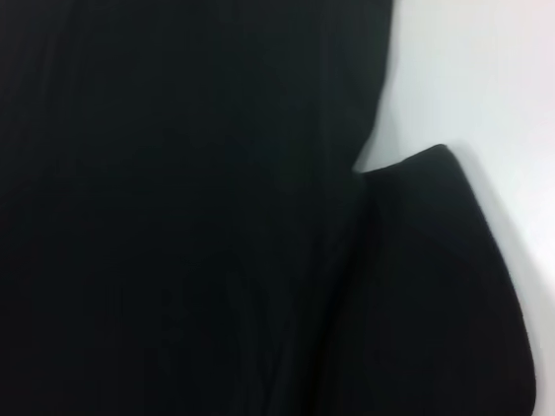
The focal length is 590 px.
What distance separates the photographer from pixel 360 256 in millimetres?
259

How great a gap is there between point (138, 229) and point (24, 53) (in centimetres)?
20.8

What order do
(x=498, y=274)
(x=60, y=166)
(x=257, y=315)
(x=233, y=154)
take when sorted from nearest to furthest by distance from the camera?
1. (x=498, y=274)
2. (x=257, y=315)
3. (x=233, y=154)
4. (x=60, y=166)

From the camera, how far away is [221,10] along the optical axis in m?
0.368

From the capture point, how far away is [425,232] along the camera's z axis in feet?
0.818

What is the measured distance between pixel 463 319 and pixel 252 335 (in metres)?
0.093

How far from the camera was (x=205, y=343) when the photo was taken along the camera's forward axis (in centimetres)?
28.0

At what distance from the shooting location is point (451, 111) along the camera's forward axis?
0.268 metres

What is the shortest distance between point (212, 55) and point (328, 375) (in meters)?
0.201

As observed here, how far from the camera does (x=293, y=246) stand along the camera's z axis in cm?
27.4

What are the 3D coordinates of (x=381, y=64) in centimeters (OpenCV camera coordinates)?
(5.2, -7.2, 29.8)

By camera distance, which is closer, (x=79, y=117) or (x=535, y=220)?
(x=535, y=220)

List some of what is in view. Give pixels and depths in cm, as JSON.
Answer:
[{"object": "shirt", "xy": [171, 217], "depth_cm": 31.9}]

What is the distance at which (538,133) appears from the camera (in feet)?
0.803

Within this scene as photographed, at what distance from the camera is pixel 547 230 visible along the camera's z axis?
226mm

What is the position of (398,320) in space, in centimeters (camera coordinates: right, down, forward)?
(4.9, 4.5, 24.0)

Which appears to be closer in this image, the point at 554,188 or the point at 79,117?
the point at 554,188

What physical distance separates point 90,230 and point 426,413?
210mm
